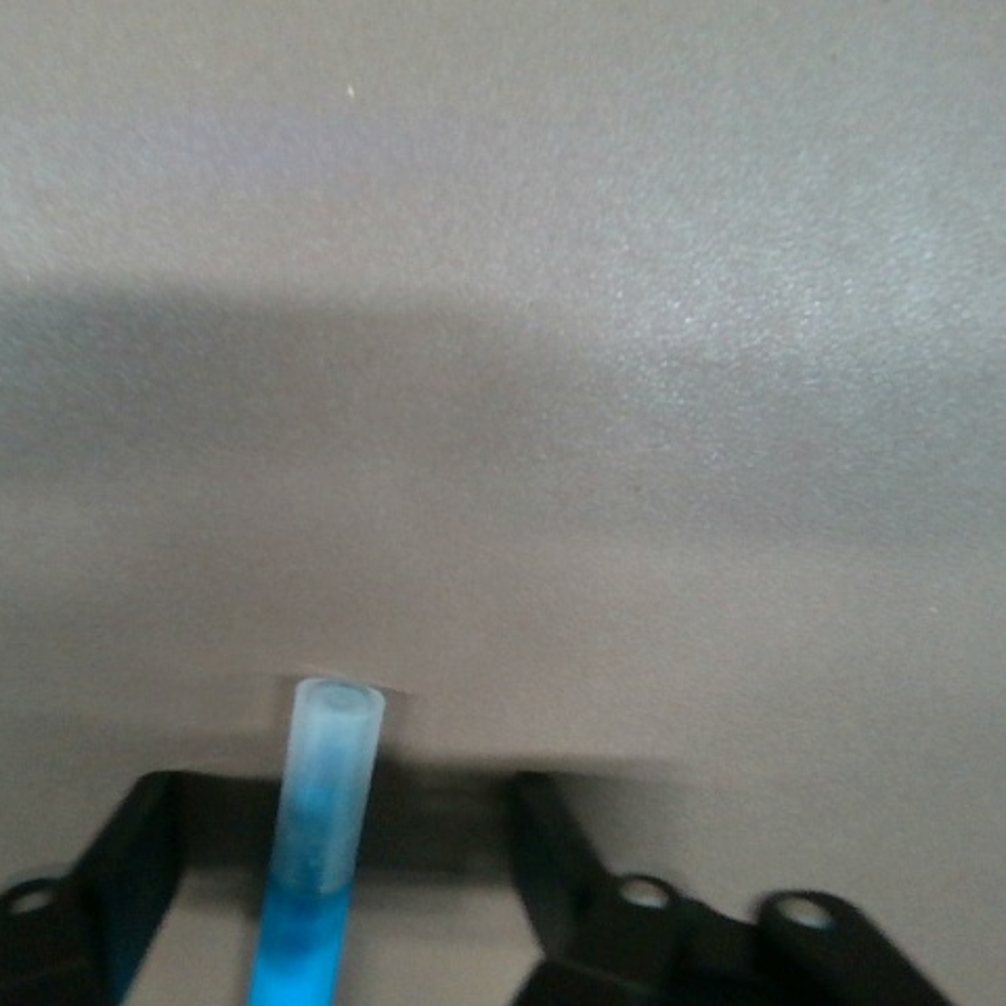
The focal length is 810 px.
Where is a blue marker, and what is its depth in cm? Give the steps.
Position in the image: (323, 818)
Edge pixels: (274, 839), (357, 853)
Apparent size = √((357 − 274)² + (853 − 839)²) = 84 px
True size ≈ 1.5 cm
Depth = focal length × true size / apparent size = 810 × 1.5 / 84 = 14.5 cm
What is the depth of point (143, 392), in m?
0.14
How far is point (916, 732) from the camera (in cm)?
14.2
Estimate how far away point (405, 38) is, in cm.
12.2
